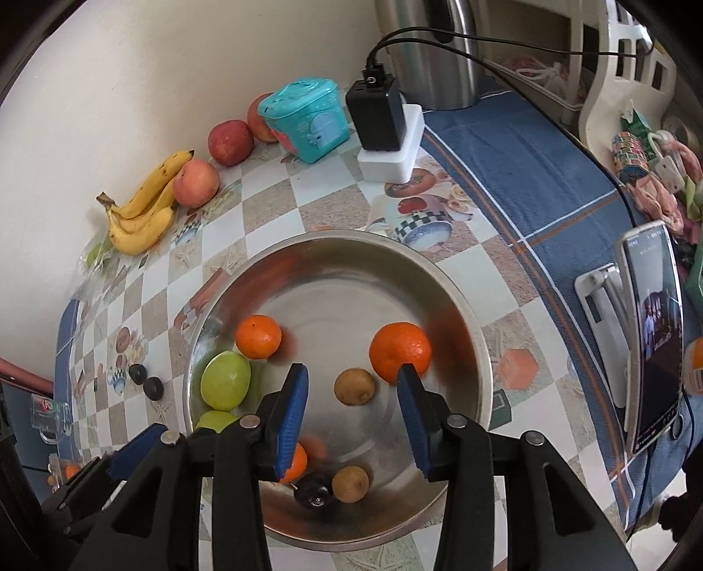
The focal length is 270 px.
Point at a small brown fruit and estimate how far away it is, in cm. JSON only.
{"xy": [355, 387], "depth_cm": 16.7}
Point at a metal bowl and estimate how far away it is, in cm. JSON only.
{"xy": [333, 286], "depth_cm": 21.8}
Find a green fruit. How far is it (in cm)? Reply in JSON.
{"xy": [225, 379], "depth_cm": 18.5}
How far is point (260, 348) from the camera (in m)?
0.194
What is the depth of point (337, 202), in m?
0.255
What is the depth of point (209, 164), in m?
0.305
